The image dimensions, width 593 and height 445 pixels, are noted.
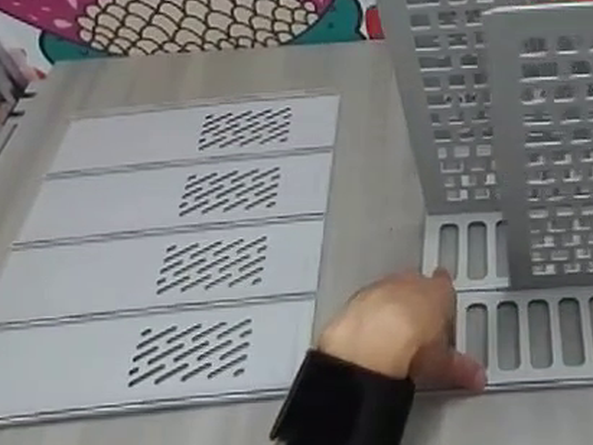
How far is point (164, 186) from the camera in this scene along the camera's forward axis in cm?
75.4

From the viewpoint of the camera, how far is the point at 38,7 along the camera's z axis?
34.80 inches

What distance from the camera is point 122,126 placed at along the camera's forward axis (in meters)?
0.818

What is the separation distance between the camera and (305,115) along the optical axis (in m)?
0.774

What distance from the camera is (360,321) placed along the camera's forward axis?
0.455 metres

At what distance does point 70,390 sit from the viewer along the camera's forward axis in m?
0.643

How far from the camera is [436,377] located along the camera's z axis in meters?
0.516

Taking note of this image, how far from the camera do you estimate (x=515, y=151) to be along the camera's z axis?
0.460 metres

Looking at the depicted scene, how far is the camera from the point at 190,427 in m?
0.596
